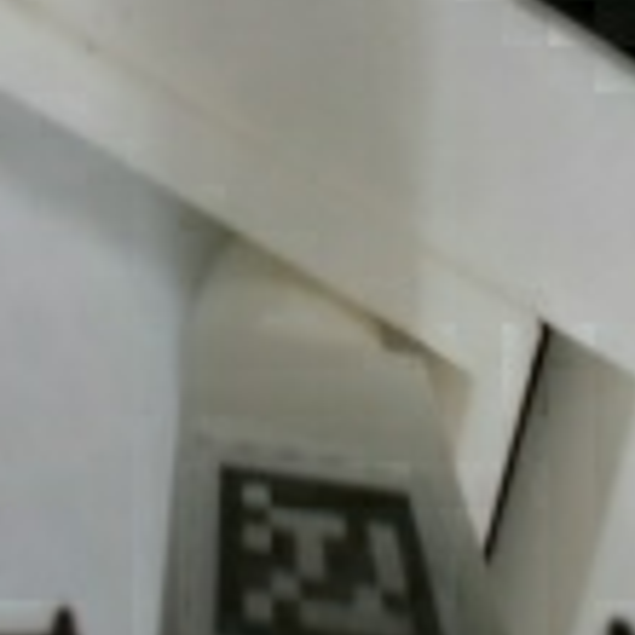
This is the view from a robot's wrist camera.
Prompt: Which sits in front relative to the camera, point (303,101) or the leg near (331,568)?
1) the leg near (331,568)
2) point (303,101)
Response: 1)

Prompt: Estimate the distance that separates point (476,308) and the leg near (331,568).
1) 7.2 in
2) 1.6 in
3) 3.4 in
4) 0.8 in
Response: 2)

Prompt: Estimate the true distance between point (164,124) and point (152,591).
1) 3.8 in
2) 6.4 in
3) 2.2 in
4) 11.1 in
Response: 3)

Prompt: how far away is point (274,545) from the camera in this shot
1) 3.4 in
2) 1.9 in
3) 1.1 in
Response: 1)

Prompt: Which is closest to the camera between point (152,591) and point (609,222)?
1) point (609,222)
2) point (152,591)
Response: 1)

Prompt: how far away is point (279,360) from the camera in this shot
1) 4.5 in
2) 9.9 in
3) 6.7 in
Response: 1)

